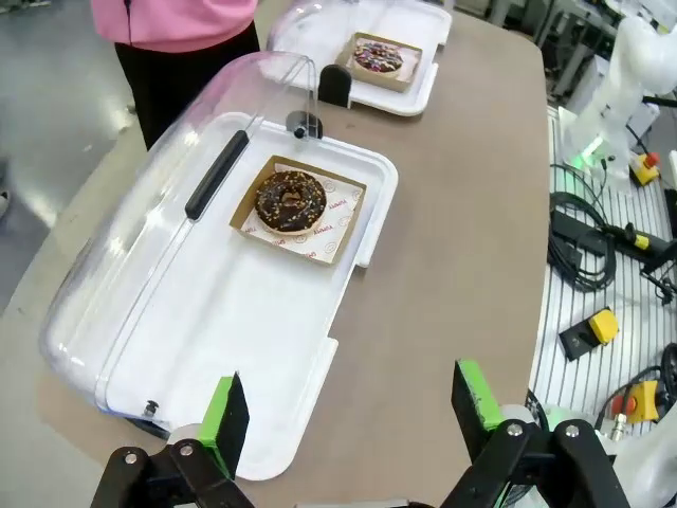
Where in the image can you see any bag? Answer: I don't see the bag anywhere in the frame.
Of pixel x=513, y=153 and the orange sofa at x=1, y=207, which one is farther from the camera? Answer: I don't see the orange sofa anywhere in the frame.
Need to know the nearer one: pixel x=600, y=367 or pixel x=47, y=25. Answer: Pixel x=600, y=367
